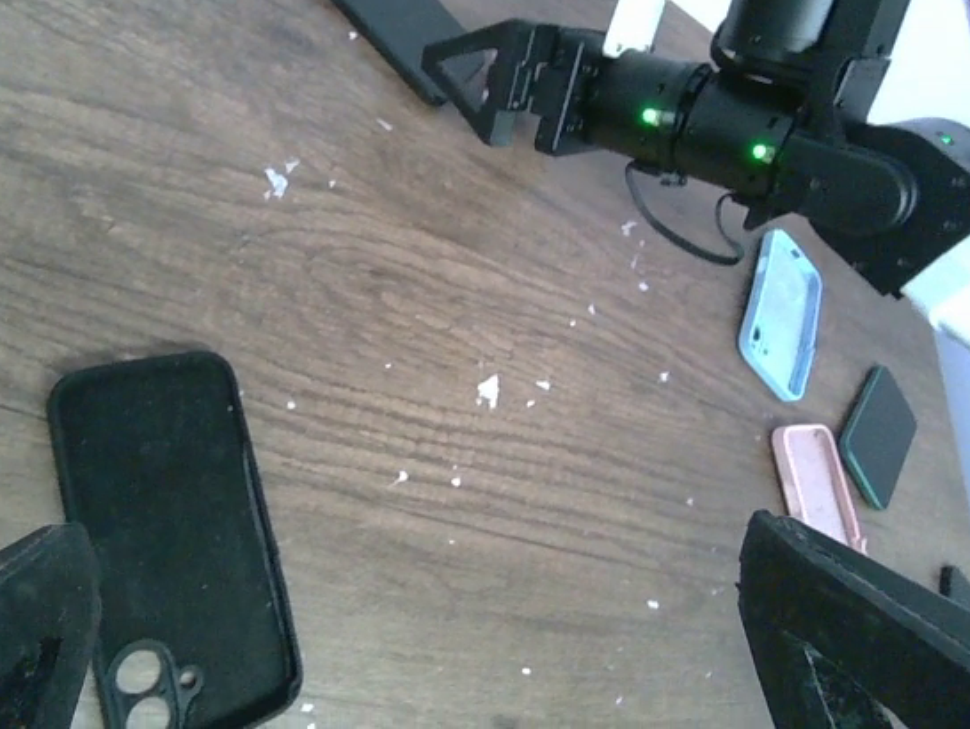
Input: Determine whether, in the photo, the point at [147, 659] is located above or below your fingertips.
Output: below
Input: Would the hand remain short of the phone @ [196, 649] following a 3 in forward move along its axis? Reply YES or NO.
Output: YES
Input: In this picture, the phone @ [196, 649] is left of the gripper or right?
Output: left
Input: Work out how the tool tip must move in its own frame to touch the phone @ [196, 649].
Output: 3.4 in left, 6.5 in down, 4.7 in forward
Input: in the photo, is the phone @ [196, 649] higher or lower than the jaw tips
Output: lower
